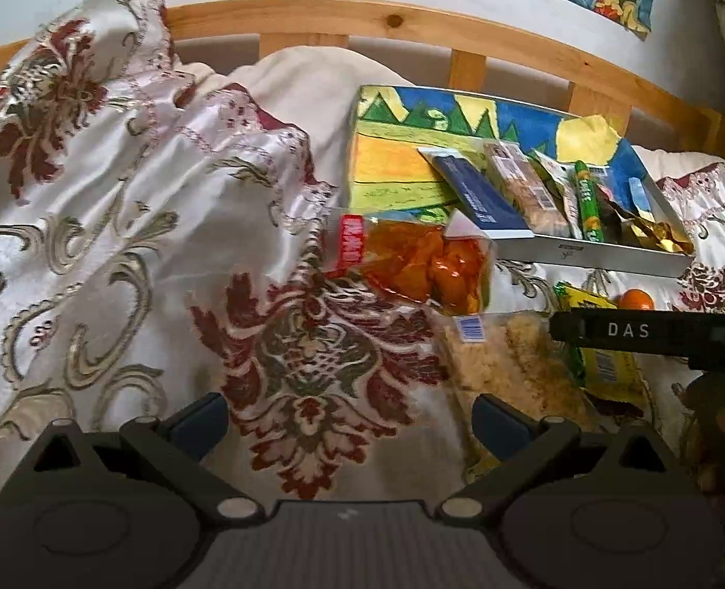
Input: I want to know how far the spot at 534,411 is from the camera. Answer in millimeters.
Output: I'd estimate 176 millimeters.
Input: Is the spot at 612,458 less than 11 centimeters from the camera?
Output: Yes.
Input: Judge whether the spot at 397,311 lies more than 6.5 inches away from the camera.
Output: Yes.
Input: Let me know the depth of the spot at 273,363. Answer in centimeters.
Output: Around 18.7 centimeters.
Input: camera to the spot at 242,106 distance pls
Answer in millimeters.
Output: Roughly 303 millimeters.
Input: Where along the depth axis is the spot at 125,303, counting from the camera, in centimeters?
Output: It's 14.9 centimeters away.
